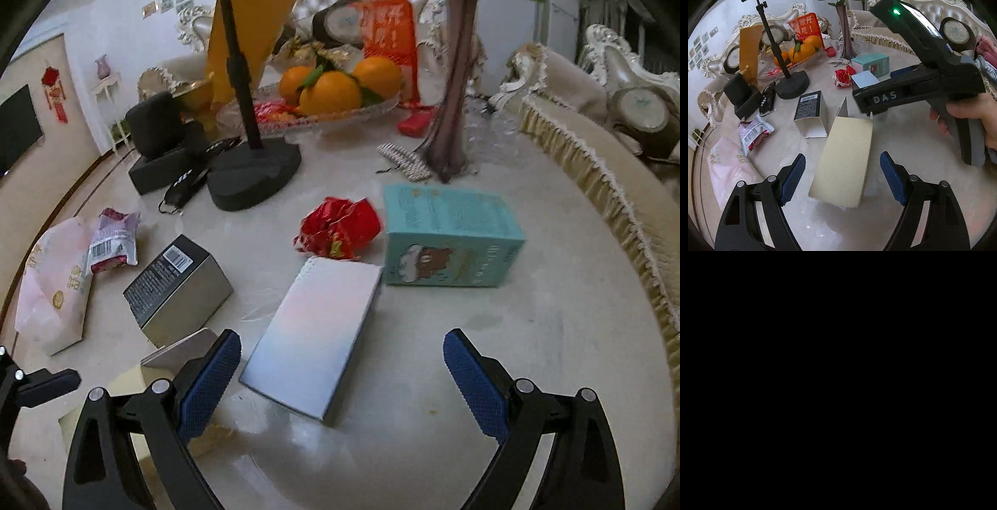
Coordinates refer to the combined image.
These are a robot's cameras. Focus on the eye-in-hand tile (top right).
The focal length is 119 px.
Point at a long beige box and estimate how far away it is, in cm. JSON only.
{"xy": [844, 162], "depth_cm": 10.5}
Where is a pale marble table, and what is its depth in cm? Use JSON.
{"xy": [910, 135], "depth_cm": 16.0}
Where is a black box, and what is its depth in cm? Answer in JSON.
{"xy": [812, 108], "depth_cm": 16.8}
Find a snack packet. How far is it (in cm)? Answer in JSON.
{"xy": [753, 133], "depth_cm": 17.8}
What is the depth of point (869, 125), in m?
0.13
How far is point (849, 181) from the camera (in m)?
0.09
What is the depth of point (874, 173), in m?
0.14
